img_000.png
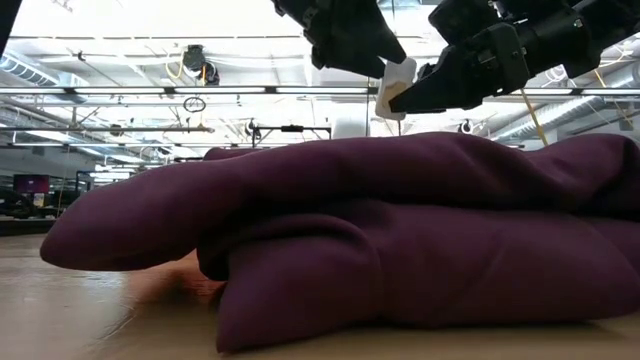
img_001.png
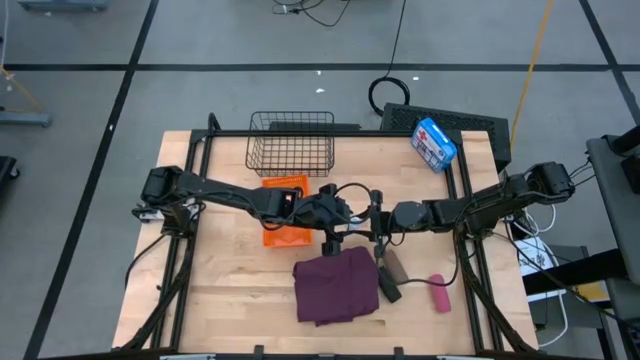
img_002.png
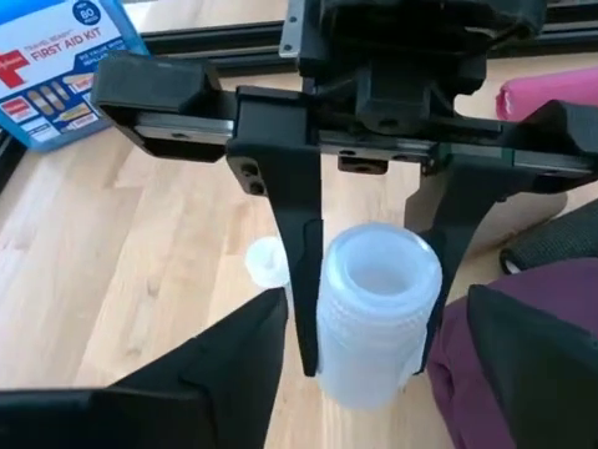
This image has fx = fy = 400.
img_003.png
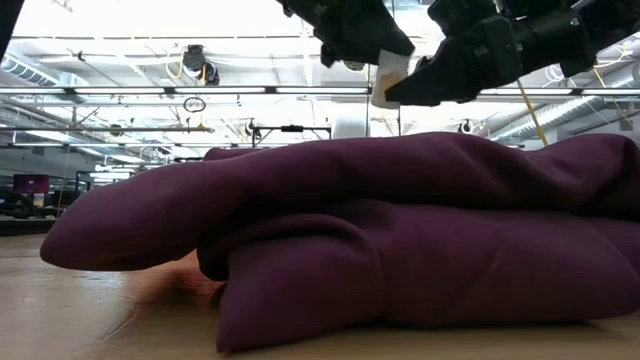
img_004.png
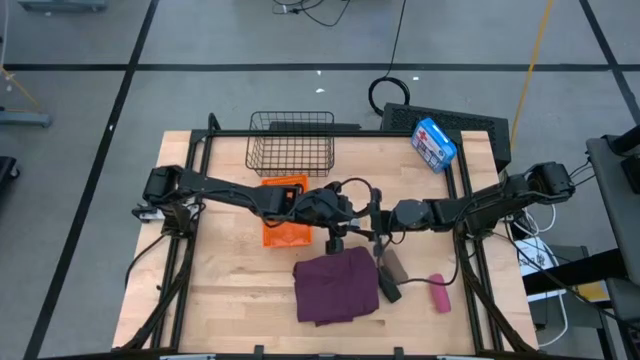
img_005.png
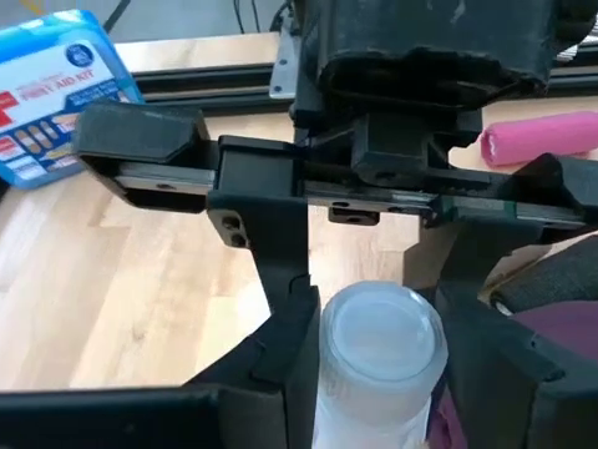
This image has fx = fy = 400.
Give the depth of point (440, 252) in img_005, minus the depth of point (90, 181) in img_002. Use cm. -29.7
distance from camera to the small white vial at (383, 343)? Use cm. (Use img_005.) 9.5
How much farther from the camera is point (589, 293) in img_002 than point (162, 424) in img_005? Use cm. 17.6
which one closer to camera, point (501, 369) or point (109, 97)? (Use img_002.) point (501, 369)
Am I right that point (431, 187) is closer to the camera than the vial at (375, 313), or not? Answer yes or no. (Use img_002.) No.
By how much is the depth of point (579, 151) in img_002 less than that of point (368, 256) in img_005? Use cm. 21.9
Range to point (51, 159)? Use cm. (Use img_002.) 46.1
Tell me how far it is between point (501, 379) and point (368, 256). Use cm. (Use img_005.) 27.6
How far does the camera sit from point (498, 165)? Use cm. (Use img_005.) 36.9
